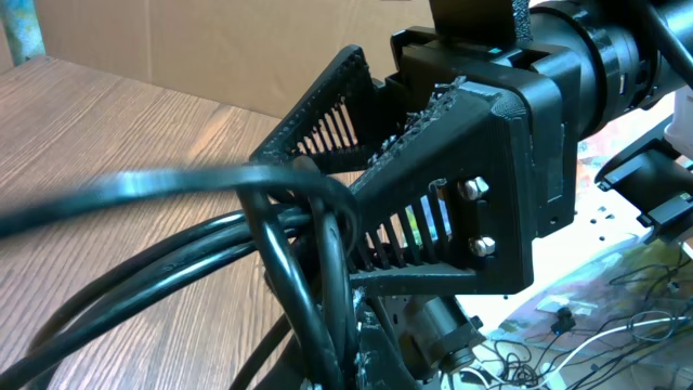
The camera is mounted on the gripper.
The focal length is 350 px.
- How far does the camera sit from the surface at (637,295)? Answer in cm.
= 138.7
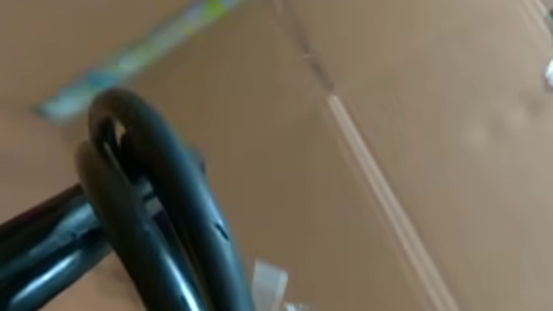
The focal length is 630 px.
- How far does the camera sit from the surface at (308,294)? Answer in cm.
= 89.9
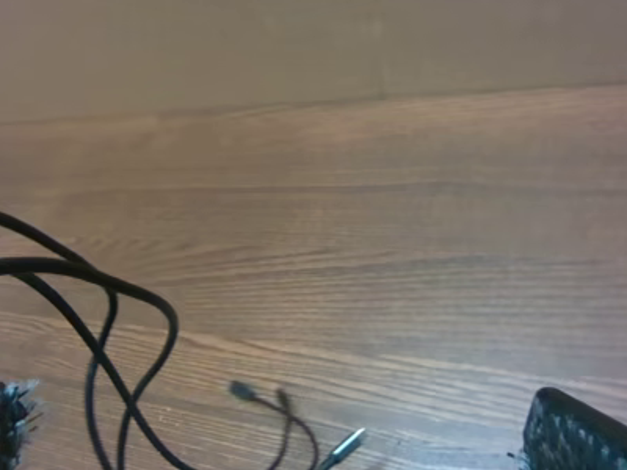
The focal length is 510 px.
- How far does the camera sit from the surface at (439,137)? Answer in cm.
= 64.5
